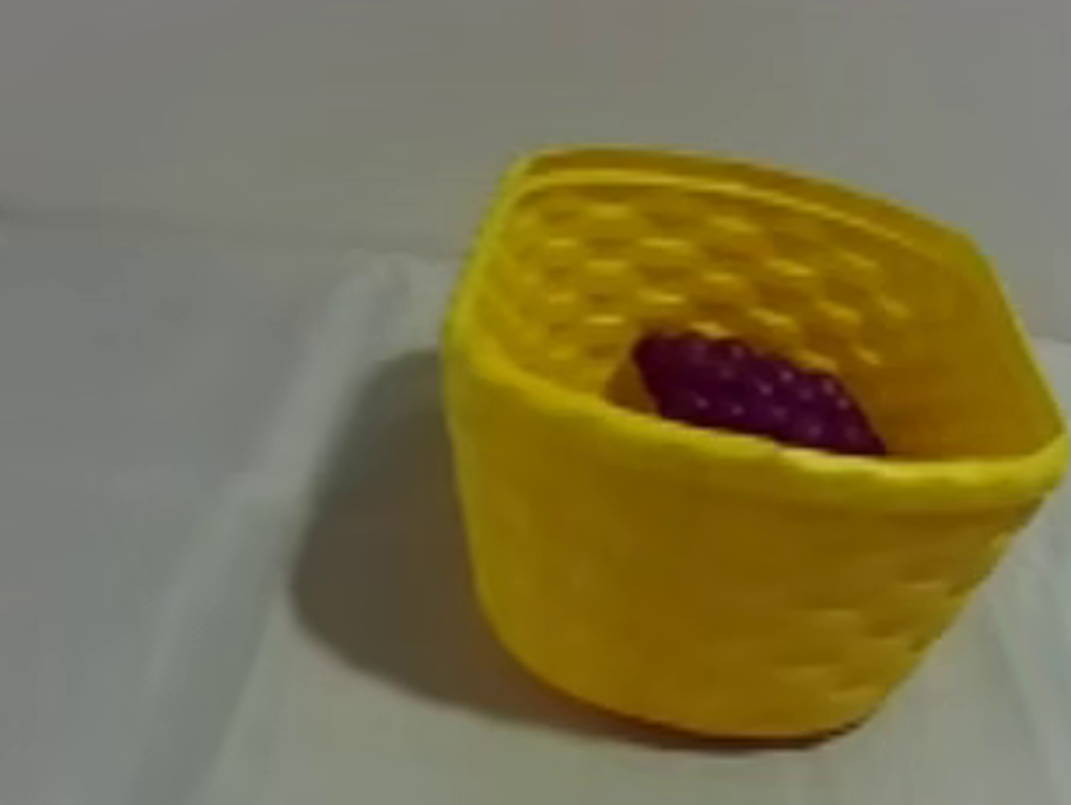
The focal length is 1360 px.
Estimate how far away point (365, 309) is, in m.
0.631
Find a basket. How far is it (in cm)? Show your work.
Position in the image: (743, 509)
Opposite edges: (445, 376), (1024, 528)
Size in pixels = √((1024 − 445)² + (528 − 376)²) = 599 px
Actual size ≈ 17.0 cm
Distance = focal length × actual size ÷ size in pixels = 1360 × 17.0 ÷ 599 = 38.6 cm
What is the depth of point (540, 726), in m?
0.414
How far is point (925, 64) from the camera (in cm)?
62.5
